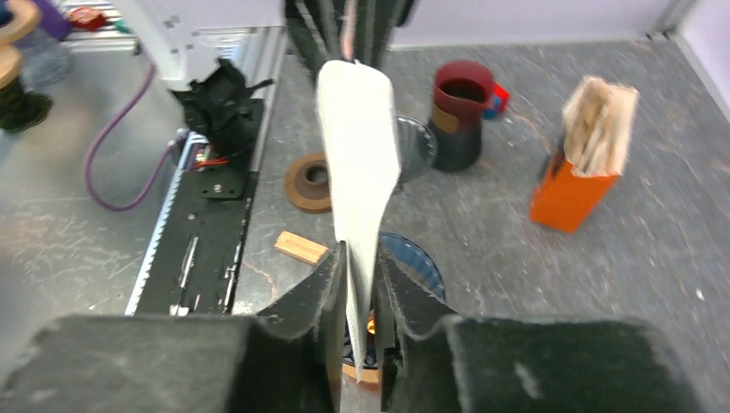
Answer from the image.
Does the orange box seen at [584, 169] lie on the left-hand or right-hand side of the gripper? right
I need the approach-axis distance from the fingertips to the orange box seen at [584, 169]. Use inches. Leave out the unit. 7.6
